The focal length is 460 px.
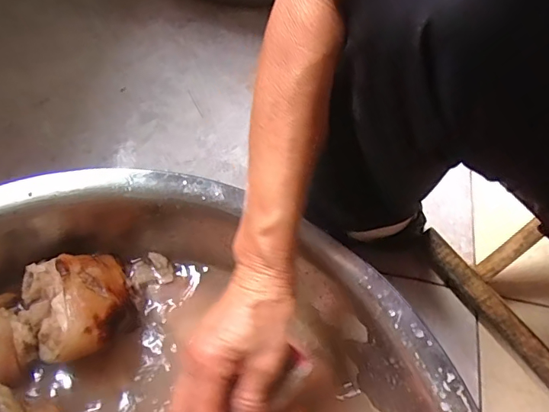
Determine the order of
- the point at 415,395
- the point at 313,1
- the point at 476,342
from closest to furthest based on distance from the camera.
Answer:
the point at 313,1 → the point at 415,395 → the point at 476,342

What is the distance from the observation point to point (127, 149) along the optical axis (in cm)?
58.5

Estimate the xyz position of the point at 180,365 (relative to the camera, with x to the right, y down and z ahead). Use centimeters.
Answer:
(-8.0, 13.5, 38.5)

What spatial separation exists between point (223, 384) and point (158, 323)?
150 mm

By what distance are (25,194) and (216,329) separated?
202mm

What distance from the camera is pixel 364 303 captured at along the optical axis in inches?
14.00

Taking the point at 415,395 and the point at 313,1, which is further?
the point at 415,395

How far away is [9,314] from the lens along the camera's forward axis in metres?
0.373

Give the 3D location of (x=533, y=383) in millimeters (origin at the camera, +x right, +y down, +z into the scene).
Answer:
(272, 187, 495)

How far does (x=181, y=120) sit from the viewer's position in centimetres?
61.6

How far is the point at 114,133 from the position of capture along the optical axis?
1.934 ft

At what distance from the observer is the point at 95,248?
423 millimetres

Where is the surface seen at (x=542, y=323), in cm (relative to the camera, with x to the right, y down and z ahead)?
(30.3, 13.4, 53.3)

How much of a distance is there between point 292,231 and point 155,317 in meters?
0.189

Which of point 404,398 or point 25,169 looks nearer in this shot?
point 404,398

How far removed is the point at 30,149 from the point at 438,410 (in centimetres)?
55.3

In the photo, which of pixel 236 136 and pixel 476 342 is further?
pixel 236 136

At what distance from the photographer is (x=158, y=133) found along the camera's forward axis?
1.980 ft

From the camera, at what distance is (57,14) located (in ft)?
2.245

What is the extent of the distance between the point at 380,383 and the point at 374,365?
15mm

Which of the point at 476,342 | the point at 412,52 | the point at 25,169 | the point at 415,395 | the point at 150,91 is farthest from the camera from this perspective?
the point at 150,91

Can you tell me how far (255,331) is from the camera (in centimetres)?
28.1

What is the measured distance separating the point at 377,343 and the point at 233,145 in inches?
13.20
